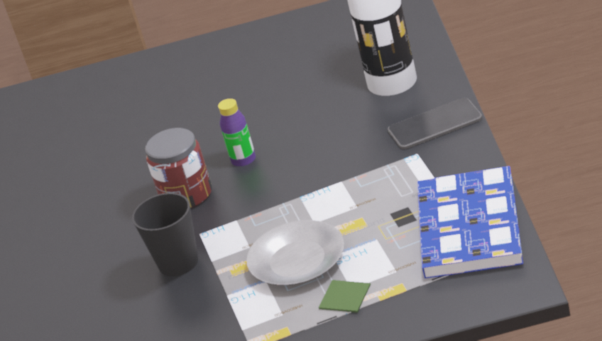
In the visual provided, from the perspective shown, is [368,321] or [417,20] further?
[417,20]

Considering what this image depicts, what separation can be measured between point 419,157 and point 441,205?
0.17m

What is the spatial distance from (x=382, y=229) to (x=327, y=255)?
10.0 centimetres

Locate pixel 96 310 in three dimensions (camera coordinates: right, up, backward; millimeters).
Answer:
(-317, -216, -2479)

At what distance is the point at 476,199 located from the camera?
96.71 inches

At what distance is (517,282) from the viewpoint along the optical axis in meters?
2.32

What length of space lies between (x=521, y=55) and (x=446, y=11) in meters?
0.35

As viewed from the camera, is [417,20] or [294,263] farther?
[417,20]

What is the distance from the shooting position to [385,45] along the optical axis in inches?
107.12

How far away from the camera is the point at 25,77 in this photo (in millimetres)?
4875

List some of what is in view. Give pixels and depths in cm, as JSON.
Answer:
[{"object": "cup", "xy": [167, 232], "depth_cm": 243.8}, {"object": "plate", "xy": [294, 252], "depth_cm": 247.7}]

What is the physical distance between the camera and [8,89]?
10.119 feet

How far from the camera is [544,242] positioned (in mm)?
3727

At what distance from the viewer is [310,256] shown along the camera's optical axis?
2460 mm

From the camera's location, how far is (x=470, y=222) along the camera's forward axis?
7.924 feet

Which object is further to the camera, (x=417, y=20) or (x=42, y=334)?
(x=417, y=20)

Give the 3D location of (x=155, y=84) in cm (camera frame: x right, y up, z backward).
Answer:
(-27.0, 15.9, -297.8)

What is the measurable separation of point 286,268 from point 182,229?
0.17 m
